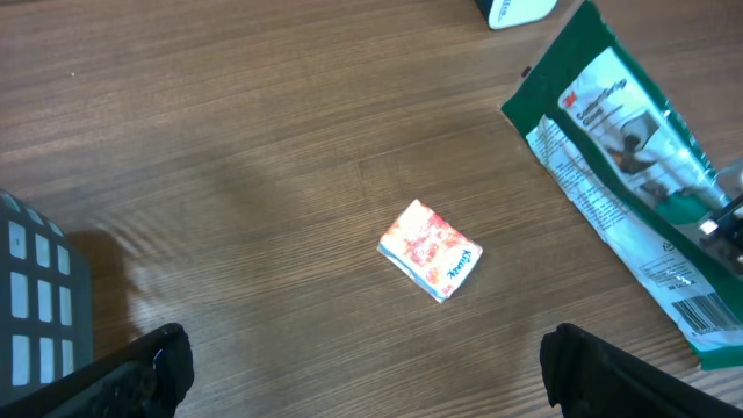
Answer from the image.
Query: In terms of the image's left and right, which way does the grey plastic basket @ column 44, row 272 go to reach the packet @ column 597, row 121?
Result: right
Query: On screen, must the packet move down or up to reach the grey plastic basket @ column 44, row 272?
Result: down
